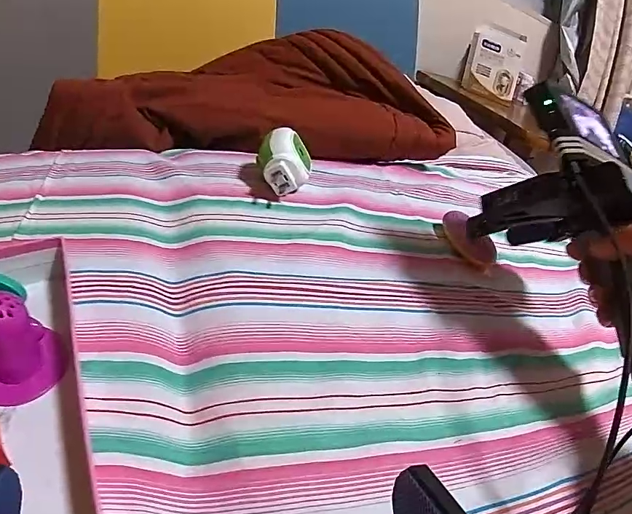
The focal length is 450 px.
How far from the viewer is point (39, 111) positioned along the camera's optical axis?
0.807 meters

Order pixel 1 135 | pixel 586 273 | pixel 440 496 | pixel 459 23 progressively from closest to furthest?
pixel 440 496 → pixel 586 273 → pixel 1 135 → pixel 459 23

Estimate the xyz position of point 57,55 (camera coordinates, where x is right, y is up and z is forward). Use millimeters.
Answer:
(-508, 460, 774)

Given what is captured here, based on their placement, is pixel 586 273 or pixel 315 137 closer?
pixel 586 273

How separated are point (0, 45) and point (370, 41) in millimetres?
844

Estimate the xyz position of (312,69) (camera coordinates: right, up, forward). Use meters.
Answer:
(0.008, 0.285, 0.642)

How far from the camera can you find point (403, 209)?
17.92 inches

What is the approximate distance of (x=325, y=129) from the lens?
0.493 metres

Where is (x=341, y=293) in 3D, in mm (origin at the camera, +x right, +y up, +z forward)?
(18, -25, 306)

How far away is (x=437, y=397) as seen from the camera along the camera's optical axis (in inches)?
9.75

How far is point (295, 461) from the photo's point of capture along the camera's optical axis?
19.0 cm

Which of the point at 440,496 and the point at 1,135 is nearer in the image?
the point at 440,496

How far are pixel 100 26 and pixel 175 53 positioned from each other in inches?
6.92

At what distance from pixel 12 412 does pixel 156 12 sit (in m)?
0.906

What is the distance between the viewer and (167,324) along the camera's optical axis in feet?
0.826

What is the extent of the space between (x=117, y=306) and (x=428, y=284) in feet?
0.761

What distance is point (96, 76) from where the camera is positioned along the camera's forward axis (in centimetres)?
82.4

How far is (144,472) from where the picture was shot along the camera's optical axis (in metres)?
0.166

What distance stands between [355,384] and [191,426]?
0.302ft

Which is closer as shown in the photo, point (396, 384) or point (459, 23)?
point (396, 384)

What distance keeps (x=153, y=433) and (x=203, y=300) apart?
4.04 inches

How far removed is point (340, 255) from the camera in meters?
0.346

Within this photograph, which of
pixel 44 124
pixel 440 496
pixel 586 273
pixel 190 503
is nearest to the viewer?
pixel 440 496
